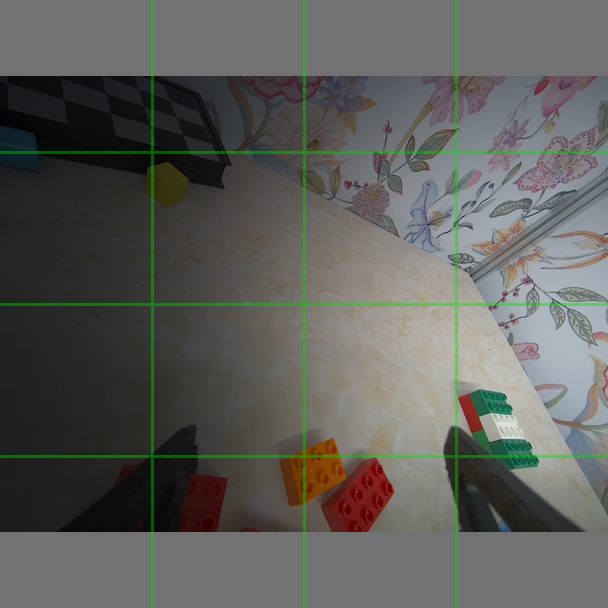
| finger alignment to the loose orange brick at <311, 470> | Left: 0 in, then down: 5 in. |
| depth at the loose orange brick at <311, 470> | 8 in. |
